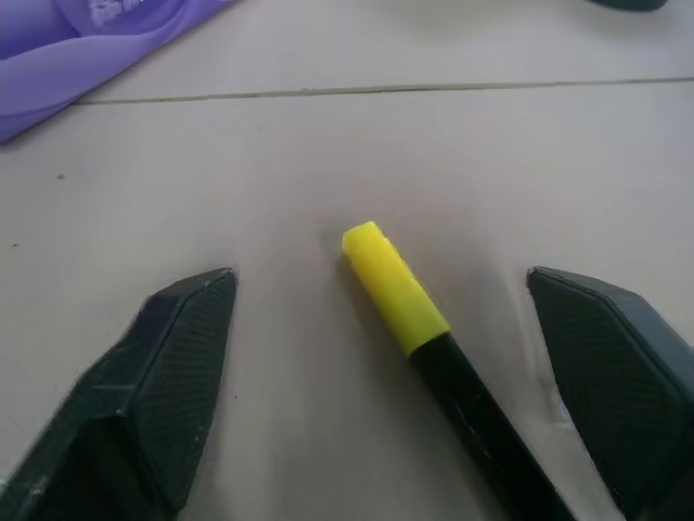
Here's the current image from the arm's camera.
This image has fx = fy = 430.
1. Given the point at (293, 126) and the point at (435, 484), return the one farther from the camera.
the point at (293, 126)
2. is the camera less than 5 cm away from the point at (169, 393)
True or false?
false
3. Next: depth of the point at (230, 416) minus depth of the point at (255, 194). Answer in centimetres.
approx. -2.9 cm
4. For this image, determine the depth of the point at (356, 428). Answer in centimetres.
approx. 8.8 cm
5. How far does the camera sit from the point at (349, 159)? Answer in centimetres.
approx. 12.5 cm
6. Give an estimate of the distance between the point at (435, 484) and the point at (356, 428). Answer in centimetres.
approx. 1.9 cm
